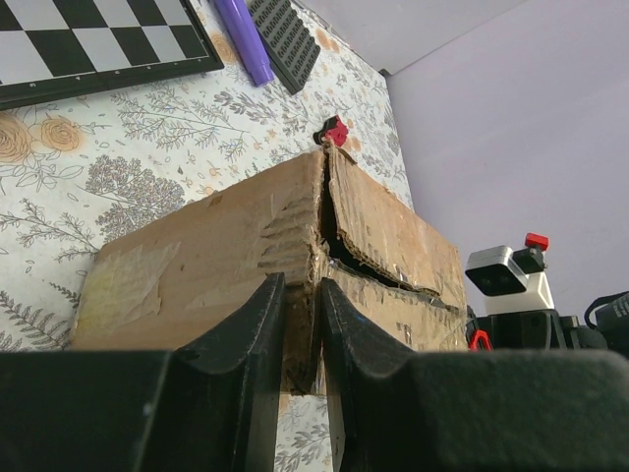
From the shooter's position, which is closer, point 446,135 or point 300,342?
point 300,342

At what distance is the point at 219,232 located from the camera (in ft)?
0.611

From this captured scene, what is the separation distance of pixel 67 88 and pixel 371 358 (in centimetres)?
32.1

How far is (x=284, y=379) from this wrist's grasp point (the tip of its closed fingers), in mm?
35

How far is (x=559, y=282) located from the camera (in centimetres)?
70.1

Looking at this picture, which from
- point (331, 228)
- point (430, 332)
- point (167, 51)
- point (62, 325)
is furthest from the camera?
point (167, 51)

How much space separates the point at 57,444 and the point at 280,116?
1.764 feet

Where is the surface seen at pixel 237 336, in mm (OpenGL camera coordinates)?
(-16, -22, -87)

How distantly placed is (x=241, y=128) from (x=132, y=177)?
0.550ft

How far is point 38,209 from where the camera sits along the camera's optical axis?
0.272 meters

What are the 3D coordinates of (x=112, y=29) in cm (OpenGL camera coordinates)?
(-16.9, 18.3, -33.2)

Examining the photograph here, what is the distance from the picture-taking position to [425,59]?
35.20 inches

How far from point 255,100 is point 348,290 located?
399 millimetres

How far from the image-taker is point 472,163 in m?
0.812

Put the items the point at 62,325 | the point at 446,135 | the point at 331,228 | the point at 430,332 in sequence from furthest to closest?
the point at 446,135, the point at 62,325, the point at 430,332, the point at 331,228

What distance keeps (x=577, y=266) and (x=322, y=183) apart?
2.336 ft

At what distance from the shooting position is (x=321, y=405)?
0.452 metres

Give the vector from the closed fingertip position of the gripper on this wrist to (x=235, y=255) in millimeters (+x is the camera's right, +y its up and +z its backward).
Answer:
(-30, 11, -22)

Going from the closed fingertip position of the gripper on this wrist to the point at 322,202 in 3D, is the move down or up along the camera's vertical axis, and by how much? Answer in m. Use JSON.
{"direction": "up", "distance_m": 0.034}

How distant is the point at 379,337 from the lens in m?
0.087

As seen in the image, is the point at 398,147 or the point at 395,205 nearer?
the point at 395,205

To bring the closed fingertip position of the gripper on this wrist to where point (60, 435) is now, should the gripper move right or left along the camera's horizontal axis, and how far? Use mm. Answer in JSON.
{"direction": "left", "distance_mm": 18}

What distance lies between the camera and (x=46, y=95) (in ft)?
0.907

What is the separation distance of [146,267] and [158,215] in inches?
5.30

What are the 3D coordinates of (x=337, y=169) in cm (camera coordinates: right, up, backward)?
(1.4, 3.1, -17.1)

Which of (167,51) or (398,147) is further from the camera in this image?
(398,147)

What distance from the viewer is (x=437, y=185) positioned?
0.855 m
